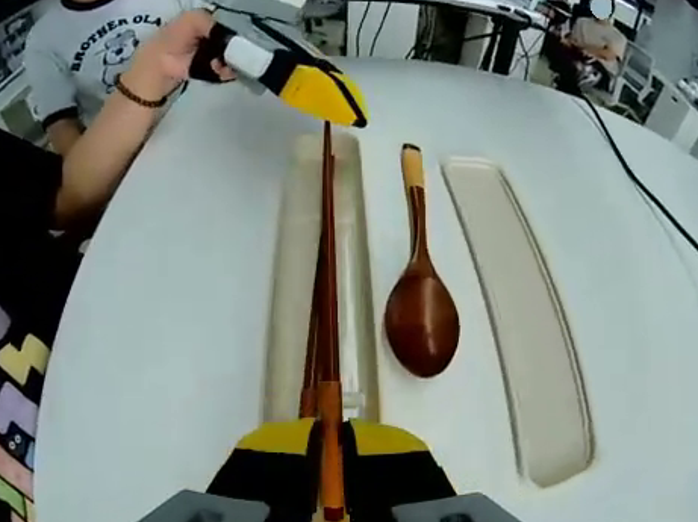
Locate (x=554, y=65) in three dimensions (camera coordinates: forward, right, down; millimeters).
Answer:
(1412, 1293, -1230)

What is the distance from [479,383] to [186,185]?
0.811ft

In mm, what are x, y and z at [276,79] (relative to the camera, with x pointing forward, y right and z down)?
(171, -43, -112)

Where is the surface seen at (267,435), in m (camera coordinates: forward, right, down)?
(0.086, -0.025, 0.053)

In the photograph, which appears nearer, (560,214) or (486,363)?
(486,363)

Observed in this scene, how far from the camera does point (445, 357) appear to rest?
0.14 meters

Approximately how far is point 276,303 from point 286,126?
179mm

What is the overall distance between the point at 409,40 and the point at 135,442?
1.95 m

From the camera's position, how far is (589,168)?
0.27 m

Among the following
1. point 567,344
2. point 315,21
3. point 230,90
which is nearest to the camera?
point 567,344

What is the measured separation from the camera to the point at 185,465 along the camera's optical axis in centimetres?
12.0

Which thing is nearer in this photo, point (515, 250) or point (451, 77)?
point (515, 250)

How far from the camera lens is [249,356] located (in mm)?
155

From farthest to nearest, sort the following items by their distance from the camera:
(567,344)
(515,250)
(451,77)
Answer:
(451,77)
(515,250)
(567,344)

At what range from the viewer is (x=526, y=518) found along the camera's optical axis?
105 millimetres

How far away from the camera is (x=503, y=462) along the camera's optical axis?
0.411 feet

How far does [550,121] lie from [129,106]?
0.47 metres

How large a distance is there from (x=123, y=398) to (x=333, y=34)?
256.6cm

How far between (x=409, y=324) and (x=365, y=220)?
0.273 feet

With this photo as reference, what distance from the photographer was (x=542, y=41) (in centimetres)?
131.0

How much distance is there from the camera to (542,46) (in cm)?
135.1

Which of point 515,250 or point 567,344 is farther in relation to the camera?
point 515,250

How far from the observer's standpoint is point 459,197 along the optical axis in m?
0.22
